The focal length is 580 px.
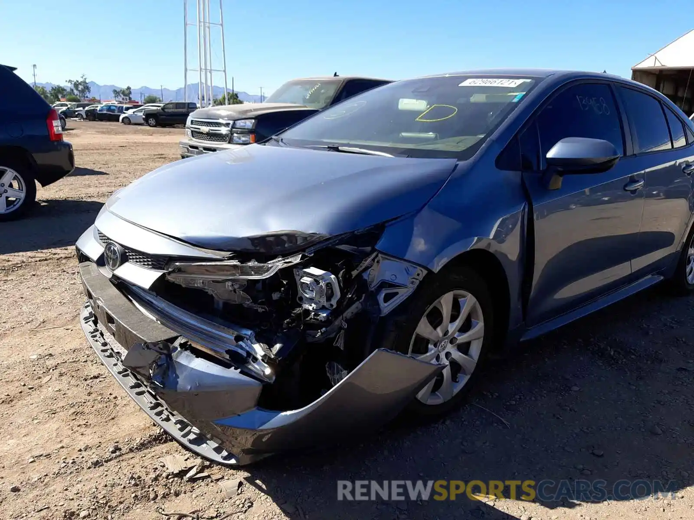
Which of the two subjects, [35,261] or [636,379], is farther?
[35,261]

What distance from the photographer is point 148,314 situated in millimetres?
2506

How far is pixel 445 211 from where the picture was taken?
2523 mm

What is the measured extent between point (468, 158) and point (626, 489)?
163cm

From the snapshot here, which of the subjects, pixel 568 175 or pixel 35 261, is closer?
pixel 568 175

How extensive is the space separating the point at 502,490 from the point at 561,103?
7.07 feet

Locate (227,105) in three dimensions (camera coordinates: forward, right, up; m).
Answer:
(9.41, -1.93, 2.49)

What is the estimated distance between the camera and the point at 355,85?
980 cm

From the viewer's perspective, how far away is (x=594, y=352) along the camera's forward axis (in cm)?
380

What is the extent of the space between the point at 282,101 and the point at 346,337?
8.52 m

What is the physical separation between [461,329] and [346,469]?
85 centimetres

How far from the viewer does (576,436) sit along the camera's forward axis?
286 centimetres

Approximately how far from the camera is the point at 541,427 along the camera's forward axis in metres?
2.92

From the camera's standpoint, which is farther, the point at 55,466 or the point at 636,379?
the point at 636,379

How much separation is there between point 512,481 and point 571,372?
1217mm

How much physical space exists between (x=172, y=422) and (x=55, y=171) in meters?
5.99

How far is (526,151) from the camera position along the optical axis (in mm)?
3027

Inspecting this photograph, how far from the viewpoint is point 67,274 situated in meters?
5.02

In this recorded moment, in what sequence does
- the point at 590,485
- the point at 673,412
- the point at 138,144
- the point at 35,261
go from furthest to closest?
the point at 138,144 > the point at 35,261 > the point at 673,412 > the point at 590,485

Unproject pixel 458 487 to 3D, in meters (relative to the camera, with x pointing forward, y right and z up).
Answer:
(2.46, 0.47, -0.96)

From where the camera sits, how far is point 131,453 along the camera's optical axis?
2598 millimetres

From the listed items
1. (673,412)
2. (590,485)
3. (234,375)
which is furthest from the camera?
(673,412)

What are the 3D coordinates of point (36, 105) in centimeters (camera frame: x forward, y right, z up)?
(707, -377, 187)
